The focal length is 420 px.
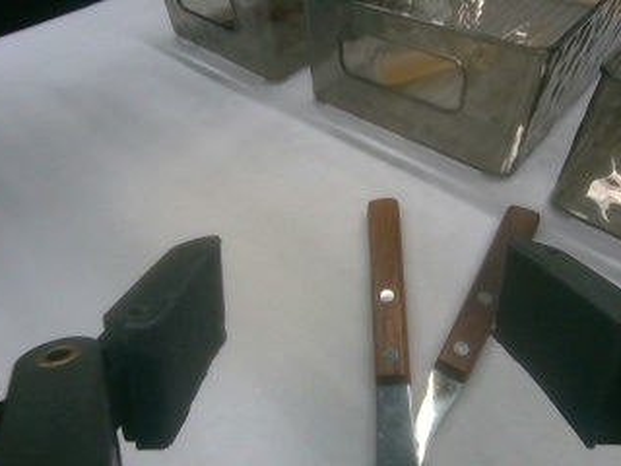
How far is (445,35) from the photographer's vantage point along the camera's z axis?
20.1 cm

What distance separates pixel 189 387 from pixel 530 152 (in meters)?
0.238

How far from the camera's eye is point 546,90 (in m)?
0.202

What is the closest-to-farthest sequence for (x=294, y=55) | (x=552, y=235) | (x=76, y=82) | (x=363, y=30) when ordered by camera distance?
(x=552, y=235), (x=363, y=30), (x=294, y=55), (x=76, y=82)

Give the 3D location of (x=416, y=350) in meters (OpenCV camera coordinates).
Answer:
(0.045, 0.050, 0.177)

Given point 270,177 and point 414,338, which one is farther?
point 270,177

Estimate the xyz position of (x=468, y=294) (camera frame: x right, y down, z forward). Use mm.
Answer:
(69, 27, 183)

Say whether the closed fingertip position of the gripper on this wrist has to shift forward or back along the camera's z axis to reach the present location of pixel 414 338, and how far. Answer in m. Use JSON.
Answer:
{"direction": "forward", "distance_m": 0.068}

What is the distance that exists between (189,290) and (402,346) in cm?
11.2

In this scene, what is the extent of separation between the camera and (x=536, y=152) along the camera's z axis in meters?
0.247

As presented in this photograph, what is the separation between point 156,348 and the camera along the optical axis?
2.63 inches

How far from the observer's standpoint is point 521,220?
0.202m

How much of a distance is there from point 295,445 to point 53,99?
13.03 inches

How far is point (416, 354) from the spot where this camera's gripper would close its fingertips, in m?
0.084

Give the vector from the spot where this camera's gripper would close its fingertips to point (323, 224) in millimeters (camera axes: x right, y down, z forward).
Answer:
(-5, -11, 116)

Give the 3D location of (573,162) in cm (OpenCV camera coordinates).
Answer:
(12.4, -3.3, 19.5)

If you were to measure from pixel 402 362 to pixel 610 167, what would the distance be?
0.126 meters

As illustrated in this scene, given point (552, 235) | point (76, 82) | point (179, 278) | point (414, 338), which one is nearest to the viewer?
point (179, 278)

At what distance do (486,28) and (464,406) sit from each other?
320 mm

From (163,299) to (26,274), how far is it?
0.200 metres

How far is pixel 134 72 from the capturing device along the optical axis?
0.361m

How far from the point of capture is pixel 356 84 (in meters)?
0.266

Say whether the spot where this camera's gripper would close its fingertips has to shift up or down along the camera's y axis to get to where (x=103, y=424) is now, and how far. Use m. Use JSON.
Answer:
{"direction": "down", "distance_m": 0.017}

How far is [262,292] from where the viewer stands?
8.03 inches

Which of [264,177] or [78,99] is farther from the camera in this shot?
[78,99]

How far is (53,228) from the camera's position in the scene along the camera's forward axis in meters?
0.248
